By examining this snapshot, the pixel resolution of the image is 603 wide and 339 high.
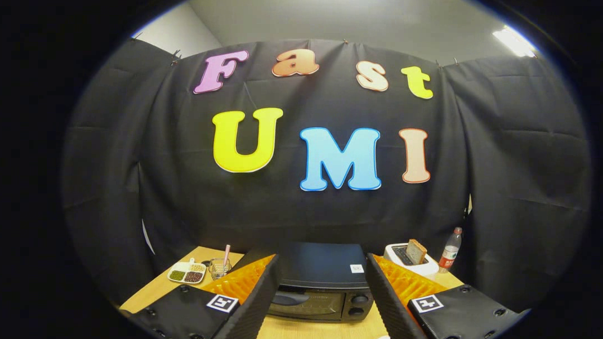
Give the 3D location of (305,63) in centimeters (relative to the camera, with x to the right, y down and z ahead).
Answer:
(-0.4, -62.5, 76.3)

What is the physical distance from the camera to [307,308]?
28.1 cm

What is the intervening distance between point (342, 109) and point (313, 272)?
0.72 m

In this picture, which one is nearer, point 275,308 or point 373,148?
point 275,308

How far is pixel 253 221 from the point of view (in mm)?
704

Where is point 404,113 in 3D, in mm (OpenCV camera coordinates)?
(498, -338, 754)

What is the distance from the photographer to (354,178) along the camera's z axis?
2.397ft

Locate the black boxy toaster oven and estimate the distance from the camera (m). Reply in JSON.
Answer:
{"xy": [319, 283], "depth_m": 0.291}

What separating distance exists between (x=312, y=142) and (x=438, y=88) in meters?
0.89

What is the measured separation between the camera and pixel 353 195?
2.388 feet

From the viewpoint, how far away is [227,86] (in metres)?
0.73

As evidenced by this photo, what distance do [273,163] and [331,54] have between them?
28.97 inches

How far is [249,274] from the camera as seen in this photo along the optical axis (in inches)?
3.87

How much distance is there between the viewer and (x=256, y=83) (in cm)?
74.1

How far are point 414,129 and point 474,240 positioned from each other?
2.426 ft

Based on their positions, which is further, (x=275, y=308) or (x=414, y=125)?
(x=414, y=125)

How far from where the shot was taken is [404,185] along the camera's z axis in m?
0.73
